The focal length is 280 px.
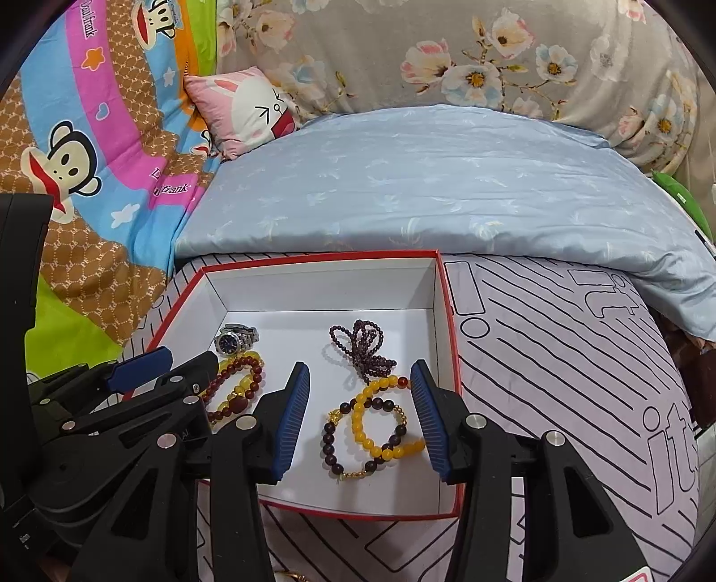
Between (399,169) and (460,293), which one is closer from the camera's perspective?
(460,293)

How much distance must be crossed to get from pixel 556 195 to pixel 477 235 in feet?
0.697

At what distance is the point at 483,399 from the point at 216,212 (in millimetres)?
460

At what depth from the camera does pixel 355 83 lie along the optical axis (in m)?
0.768

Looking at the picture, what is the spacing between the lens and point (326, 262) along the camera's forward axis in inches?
9.01

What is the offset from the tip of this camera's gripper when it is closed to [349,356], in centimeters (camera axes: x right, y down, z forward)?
(-0.9, 1.0, 9.8)

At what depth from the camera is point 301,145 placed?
64.8 centimetres

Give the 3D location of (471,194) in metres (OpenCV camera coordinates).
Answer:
(0.152, -0.144, 0.337)

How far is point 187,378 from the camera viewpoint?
4.57 inches

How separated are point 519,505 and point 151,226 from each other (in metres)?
0.598

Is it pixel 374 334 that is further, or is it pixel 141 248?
pixel 141 248

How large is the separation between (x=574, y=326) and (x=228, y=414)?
0.315 meters

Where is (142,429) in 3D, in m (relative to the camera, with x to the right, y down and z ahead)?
(-0.071, 0.042, 0.063)

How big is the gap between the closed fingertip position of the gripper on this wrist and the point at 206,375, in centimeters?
8.8

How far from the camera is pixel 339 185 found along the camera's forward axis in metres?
0.400

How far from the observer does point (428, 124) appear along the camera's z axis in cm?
66.8

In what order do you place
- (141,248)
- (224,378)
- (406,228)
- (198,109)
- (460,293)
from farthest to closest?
1. (198,109)
2. (141,248)
3. (406,228)
4. (460,293)
5. (224,378)

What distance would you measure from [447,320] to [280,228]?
0.248 metres

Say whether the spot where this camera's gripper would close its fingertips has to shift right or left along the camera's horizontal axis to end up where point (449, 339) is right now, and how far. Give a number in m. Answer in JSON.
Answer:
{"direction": "right", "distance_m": 0.052}

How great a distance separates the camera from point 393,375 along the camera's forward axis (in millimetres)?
199

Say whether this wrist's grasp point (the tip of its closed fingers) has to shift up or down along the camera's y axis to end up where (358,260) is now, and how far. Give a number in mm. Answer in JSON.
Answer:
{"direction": "up", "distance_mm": 69}

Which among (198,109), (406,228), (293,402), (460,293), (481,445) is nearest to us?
(481,445)

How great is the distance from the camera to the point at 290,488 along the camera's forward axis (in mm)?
153

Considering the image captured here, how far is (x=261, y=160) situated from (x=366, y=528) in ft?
2.361

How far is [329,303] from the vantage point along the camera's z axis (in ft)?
0.856

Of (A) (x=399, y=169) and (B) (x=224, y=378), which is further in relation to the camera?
(A) (x=399, y=169)

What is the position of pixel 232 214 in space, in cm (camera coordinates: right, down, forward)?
(-19.8, -13.5, 38.8)
